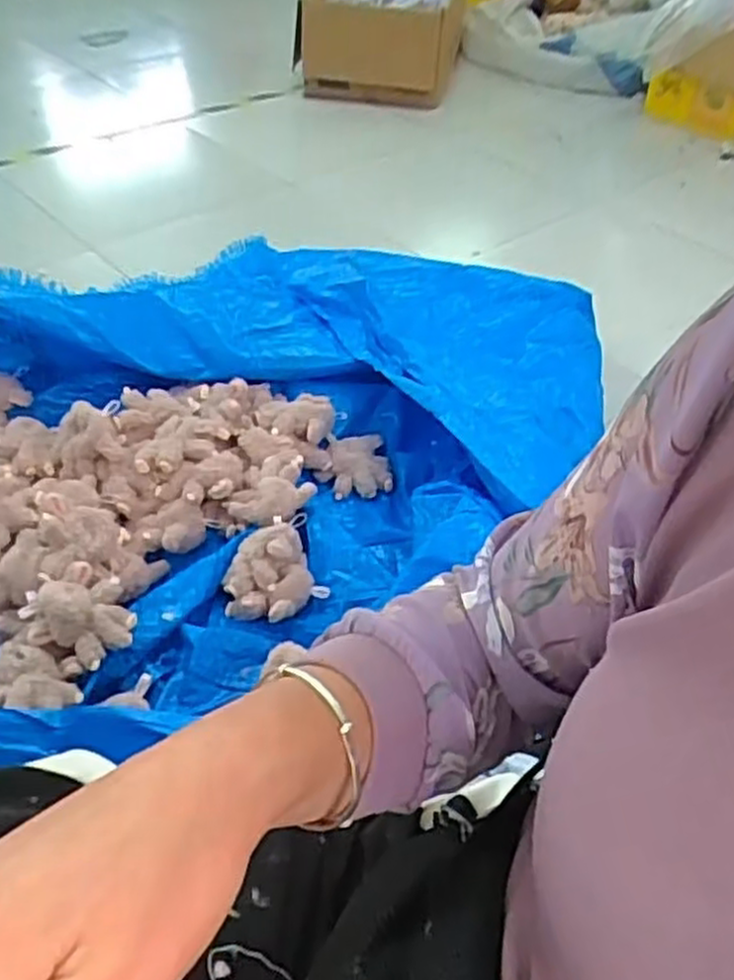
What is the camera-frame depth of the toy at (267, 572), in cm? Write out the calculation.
Edge pixels: (275, 523), (275, 622)
Physical size across the line of sight ~ 14.2 cm
Size in the image = 622 - 523 = 99 px
Focal length ~ 780 px
Distance = focal length * physical size / size in the image = 780 * 14.2 / 99 = 111.9 cm
